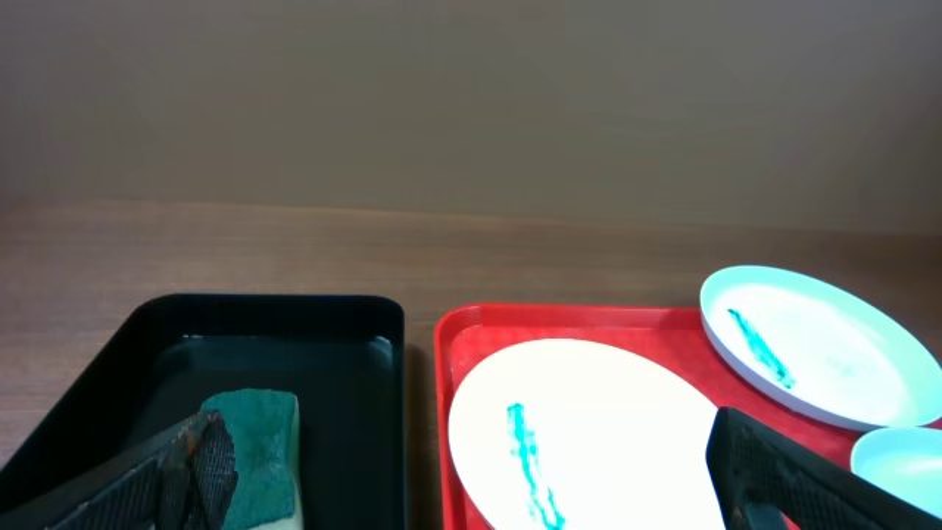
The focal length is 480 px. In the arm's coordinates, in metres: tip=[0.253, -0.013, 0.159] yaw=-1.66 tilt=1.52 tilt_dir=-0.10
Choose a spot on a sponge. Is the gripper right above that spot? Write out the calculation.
Sponge: pixel (259, 411)
Spot straight below the gripper: below the image
Error right in the image ≈ -0.107 m
Error up in the image ≈ 0.129 m
Image right, in the arm's axes = (cos(yaw), sin(yaw)) = (cos(-1.66), sin(-1.66)) = (-0.089, -0.996)
Image up, in the arm's axes = (-sin(yaw), cos(yaw)) = (0.996, -0.089)
Move = error right × image right + error up × image up = -0.107 × (-0.089, -0.996) + 0.129 × (0.996, -0.089) = (0.138, 0.095) m
Goal = tip + move = (0.253, -0.013) + (0.138, 0.095) = (0.391, 0.082) m
Length of the move = √(0.138² + 0.095²) = 0.168 m
Lined up (within 0.02 m)? 0.168 ≥ 0.02, so no
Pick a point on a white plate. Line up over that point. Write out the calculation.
White plate: pixel (564, 398)
Spot straight below the gripper: below the image
Error right in the image ≈ 0.083 m
Error up in the image ≈ 0.184 m
Image right, in the arm's axes = (cos(yaw), sin(yaw)) = (cos(-1.66), sin(-1.66)) = (-0.089, -0.996)
Image up, in the arm's axes = (-sin(yaw), cos(yaw)) = (0.996, -0.089)
Move = error right × image right + error up × image up = 0.083 × (-0.089, -0.996) + 0.184 × (0.996, -0.089) = (0.176, -0.099) m
Goal = tip + move = (0.253, -0.013) + (0.176, -0.099) = (0.429, -0.112) m
Length of the move = √(0.176² + (-0.099)²) = 0.202 m
Lined up before the move (within 0.02 m)? 0.202 ≥ 0.02, so no
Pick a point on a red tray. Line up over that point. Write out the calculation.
Red tray: pixel (658, 331)
Spot straight below the gripper: below the image
Error right in the image ≈ 0.185 m
Error up in the image ≈ 0.278 m
Image right, in the arm's axes = (cos(yaw), sin(yaw)) = (cos(-1.66), sin(-1.66)) = (-0.089, -0.996)
Image up, in the arm's axes = (-sin(yaw), cos(yaw)) = (0.996, -0.089)
Move = error right × image right + error up × image up = 0.185 × (-0.089, -0.996) + 0.278 × (0.996, -0.089) = (0.260, -0.209) m
Goal = tip + move = (0.253, -0.013) + (0.260, -0.209) = (0.513, -0.222) m
Length of the move = √(0.260² + (-0.209)²) = 0.334 m
Lined up before the move (within 0.02 m)? 0.334 ≥ 0.02, so no
